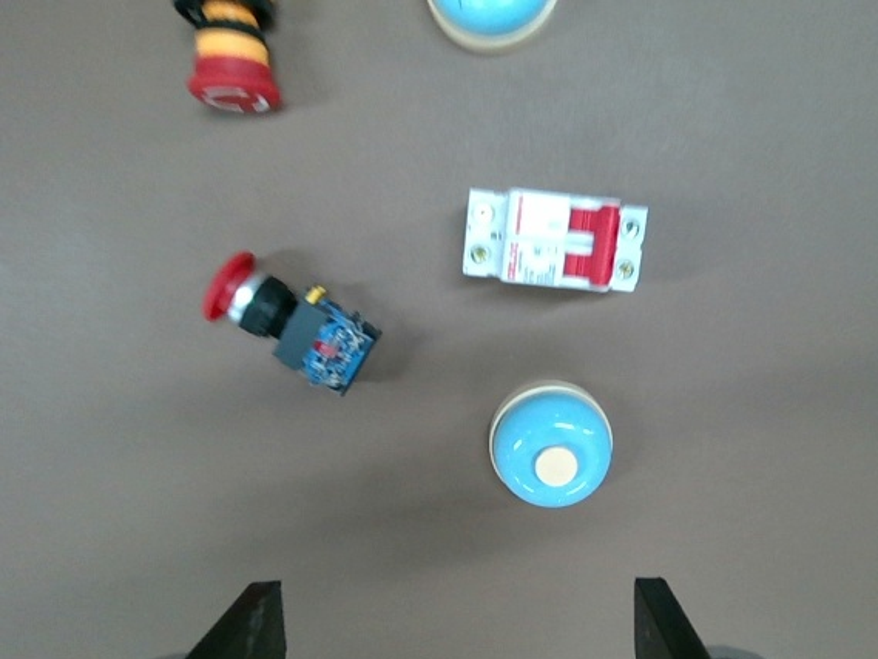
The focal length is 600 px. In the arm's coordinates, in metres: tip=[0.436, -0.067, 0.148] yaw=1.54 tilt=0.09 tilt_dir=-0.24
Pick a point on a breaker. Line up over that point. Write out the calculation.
Breaker: at (554, 241)
Where the gripper would land: (479, 425)
Gap right in the picture ≈ 0.033 m
Gap up in the picture ≈ 0.095 m
Picture right, in the arm's axes = (cos(yaw), sin(yaw)) = (cos(1.54), sin(1.54)) = (0.031, 1.000)
Picture up, in the arm's axes = (-sin(yaw), cos(yaw)) = (-1.000, 0.031)
Move = gap right · picture right + gap up · picture up = 0.033 · (0.031, 1.000) + 0.095 · (-1.000, 0.031) = (-0.094, 0.036) m
New position = tip + move = (0.436, -0.067) + (-0.094, 0.036) = (0.342, -0.031) m
Distance to move = √((-0.094)² + 0.036²) = 0.101 m
Lined up before moving (within 0.02 m)? 0.101 ≥ 0.02, so no
